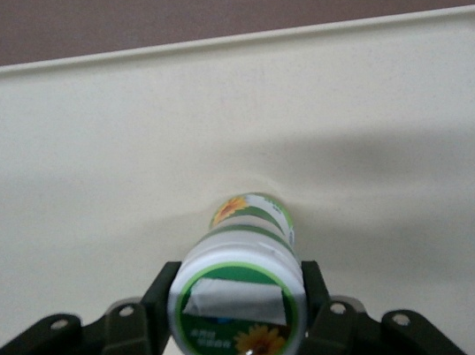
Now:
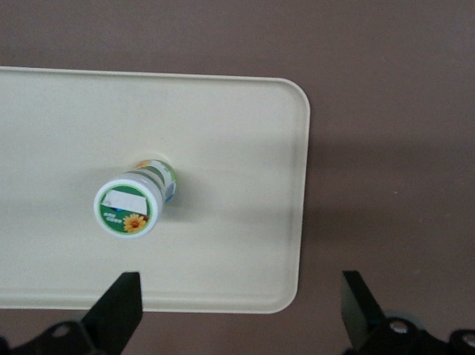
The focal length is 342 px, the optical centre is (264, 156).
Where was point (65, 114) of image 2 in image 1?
[98, 136]
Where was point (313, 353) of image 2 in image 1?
out of view
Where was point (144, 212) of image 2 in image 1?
[281, 319]
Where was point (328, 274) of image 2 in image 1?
out of view
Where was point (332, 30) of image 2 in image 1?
out of view
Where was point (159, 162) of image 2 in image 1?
[262, 196]
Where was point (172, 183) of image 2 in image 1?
[291, 231]
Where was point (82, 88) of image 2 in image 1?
[120, 88]
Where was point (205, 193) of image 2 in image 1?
[347, 239]
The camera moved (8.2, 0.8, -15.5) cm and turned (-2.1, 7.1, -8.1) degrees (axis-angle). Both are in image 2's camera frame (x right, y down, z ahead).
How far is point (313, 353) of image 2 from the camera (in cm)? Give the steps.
Match in image 1: out of view, so can't triangulate
Estimated depth: about 42.4 cm
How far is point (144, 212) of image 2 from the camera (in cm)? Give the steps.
Match in image 1: (281, 319)
Lens distortion: small
Corrected for the turn = (281, 319) rotated by (2.1, -7.1, 8.1) degrees = (217, 303)
Parallax in y = 303 - 212 = 91 px
Pixels from centre = 303 - 156 = 147 px
Depth = (focal length * move down - pixels from centre * move ahead) / parallax = (342 * 0.8 - 147 * (-15.5)) / 91 = (273.6 - (-2278.5)) / 91 = 2552.1 / 91 = 28.0 cm
